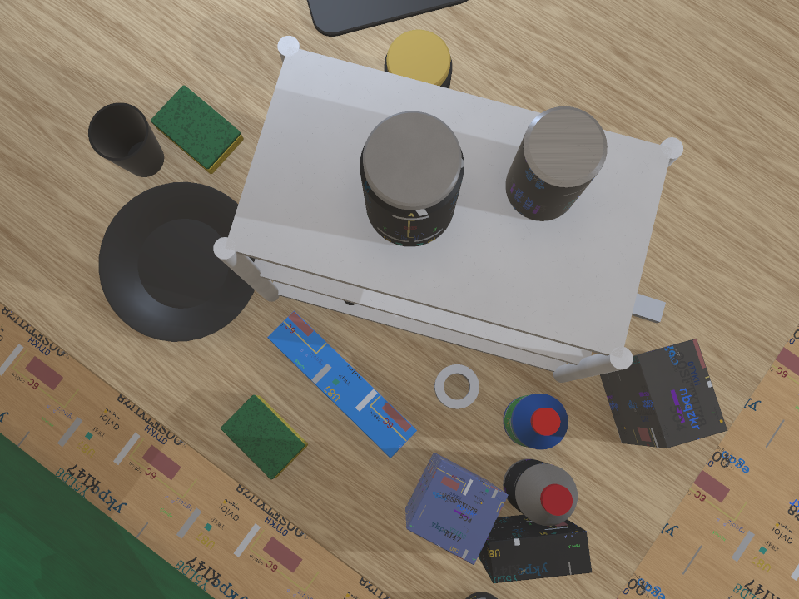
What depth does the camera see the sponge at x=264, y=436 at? 98.1 centimeters
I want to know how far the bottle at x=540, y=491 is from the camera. 85.2 centimeters
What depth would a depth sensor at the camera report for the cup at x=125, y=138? 104.4 centimeters
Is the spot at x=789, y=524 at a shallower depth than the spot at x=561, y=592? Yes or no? no
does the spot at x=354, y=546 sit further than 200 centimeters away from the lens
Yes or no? no
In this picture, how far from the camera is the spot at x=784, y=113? 107.7 centimeters
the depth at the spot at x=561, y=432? 92.4 centimeters
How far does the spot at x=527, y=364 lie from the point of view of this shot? 103.2 centimeters
